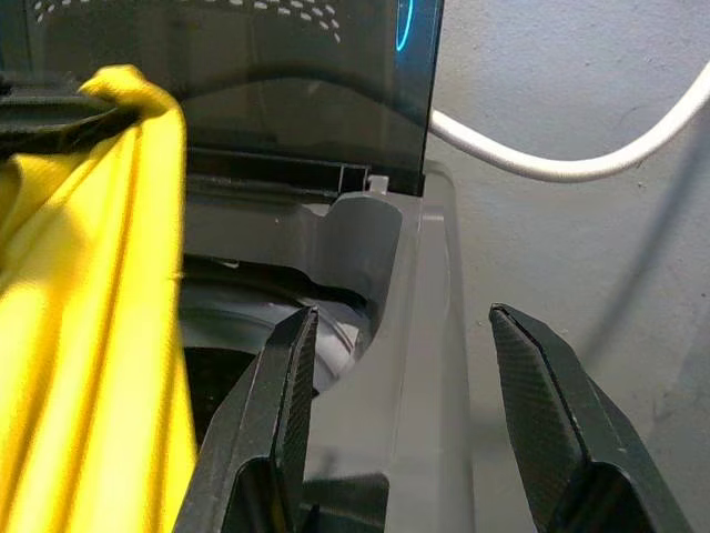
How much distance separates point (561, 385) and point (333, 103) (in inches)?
13.52

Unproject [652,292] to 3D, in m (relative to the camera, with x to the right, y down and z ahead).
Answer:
(0.363, 0.038, 0.537)

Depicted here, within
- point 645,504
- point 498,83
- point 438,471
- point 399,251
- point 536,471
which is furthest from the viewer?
point 498,83

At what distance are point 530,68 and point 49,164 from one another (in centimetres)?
46.6

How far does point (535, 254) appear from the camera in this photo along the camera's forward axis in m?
0.549

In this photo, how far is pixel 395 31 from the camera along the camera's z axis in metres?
0.343

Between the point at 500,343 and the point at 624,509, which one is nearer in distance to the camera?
the point at 624,509

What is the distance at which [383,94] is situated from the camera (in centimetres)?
36.6

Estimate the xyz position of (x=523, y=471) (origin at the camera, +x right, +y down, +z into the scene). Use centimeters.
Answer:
(3.4, 4.2, 8.9)

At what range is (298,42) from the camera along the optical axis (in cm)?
36.6

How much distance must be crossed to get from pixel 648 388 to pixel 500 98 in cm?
42.3

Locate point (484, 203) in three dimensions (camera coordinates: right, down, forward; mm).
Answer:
(157, -68, 535)

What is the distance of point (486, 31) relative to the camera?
18.34 inches

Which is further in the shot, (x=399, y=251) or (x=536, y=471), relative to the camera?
(x=399, y=251)

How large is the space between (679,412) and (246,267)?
0.558 meters

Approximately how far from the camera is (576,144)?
492mm

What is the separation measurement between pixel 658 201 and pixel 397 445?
0.494 m

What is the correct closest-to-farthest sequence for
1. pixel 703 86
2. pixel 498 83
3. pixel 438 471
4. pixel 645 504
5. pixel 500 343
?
pixel 645 504 → pixel 500 343 → pixel 438 471 → pixel 703 86 → pixel 498 83

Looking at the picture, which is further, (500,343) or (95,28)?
(95,28)

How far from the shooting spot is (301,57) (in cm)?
37.1

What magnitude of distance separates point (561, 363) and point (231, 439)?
0.060 meters

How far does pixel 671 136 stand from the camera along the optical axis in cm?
35.8

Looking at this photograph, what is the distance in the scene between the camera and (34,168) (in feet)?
0.464
